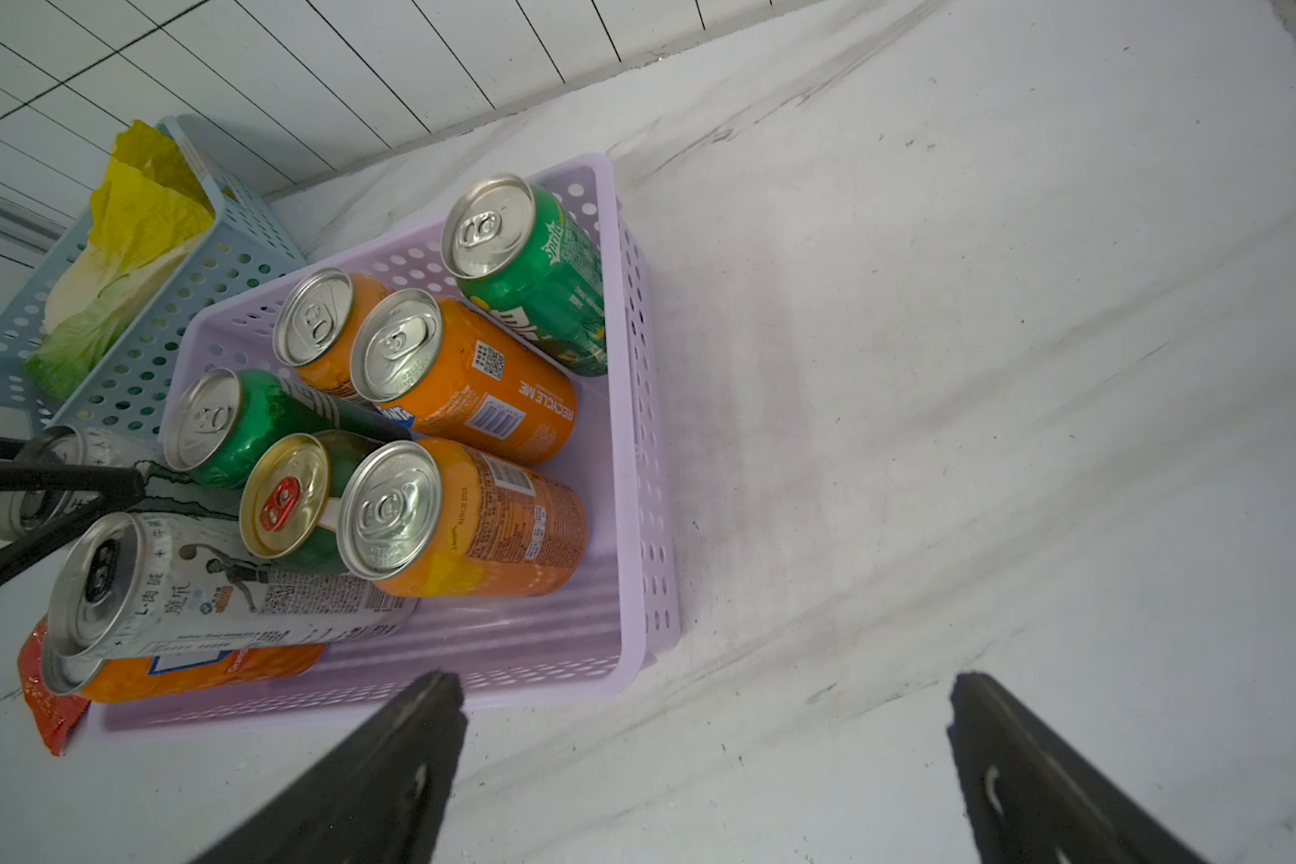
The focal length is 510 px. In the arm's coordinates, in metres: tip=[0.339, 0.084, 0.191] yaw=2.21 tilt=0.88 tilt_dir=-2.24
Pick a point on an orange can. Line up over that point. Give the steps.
Orange can: at (445, 371)
Spot straight below the gripper: (815, 653)
Offset right in the image ≈ -0.148 m
Offset up in the image ≈ 0.113 m
Image right, in the arm's axes = (cos(yaw), sin(yaw)) = (cos(2.21), sin(2.21)) = (-0.597, 0.803)
Image up, in the arm's axes = (-sin(yaw), cos(yaw)) = (-0.803, -0.597)
Move = offset right × image right + offset up × image up = -0.148 × (-0.597, 0.803) + 0.113 × (-0.803, -0.597) = (-0.002, -0.186) m
New position = tip + move = (0.339, 0.084) + (-0.002, -0.186) = (0.337, -0.102) m
Length of the move = √((-0.002)² + (-0.186)²) = 0.186 m
Lined up before moving (within 0.02 m)? 0.186 ≥ 0.02, so no
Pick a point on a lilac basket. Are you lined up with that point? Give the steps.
Lilac basket: at (556, 648)
Spot straight below the gripper: (815, 653)
Offset right in the image ≈ -0.149 m
Offset up in the image ≈ 0.000 m
Image right, in the arm's axes = (cos(yaw), sin(yaw)) = (cos(2.21), sin(2.21)) = (-0.597, 0.803)
Image up, in the arm's axes = (-sin(yaw), cos(yaw)) = (-0.803, -0.597)
Move = offset right × image right + offset up × image up = -0.149 × (-0.597, 0.803) + 0.000 × (-0.803, -0.597) = (0.089, -0.120) m
New position = tip + move = (0.339, 0.084) + (0.089, -0.120) = (0.428, -0.036) m
Length of the move = √(0.089² + (-0.120)²) = 0.149 m
Lined up (within 0.02 m)? 0.149 ≥ 0.02, so no
